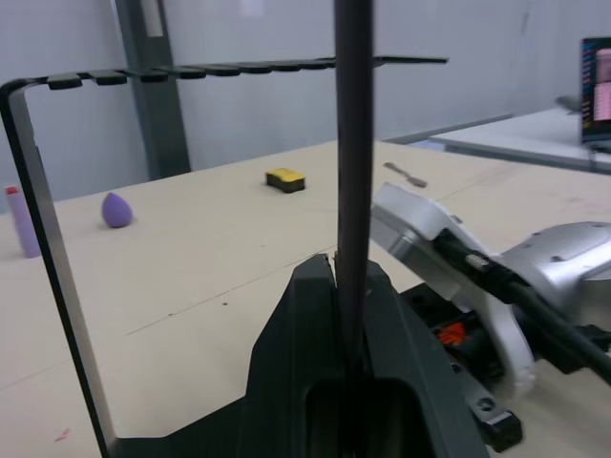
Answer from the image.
So how far away from us is the point at (42, 368) in this picture?
A. 0.241 m
B. 0.518 m
C. 1.113 m
-> A
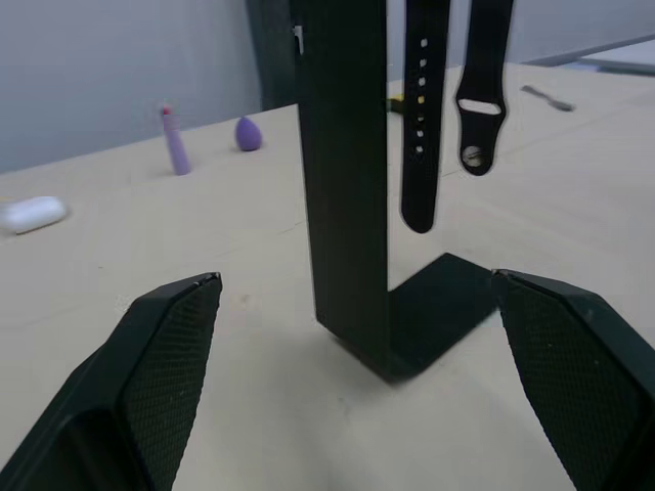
So how far away from us is the point at (435, 416) in this picture?
A. 0.173 m
B. 0.122 m
C. 0.061 m
D. 0.086 m
-> A
